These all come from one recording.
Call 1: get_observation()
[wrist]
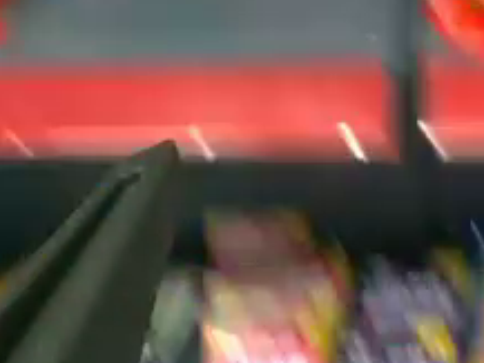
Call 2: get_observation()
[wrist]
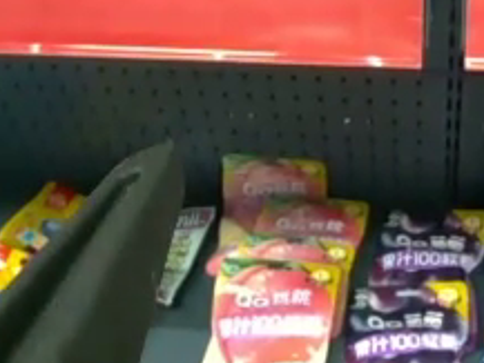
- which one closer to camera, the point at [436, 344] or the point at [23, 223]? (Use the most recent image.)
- The point at [436, 344]
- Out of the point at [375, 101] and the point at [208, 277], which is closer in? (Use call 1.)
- The point at [375, 101]
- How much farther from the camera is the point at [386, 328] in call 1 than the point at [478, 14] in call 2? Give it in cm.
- 40.9 cm
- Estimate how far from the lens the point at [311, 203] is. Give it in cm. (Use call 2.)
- Approx. 76.9 cm
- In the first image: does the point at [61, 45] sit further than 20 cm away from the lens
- Yes
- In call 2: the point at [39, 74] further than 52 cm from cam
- Yes
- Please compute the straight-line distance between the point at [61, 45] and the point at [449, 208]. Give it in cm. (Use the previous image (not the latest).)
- Approx. 48.7 cm
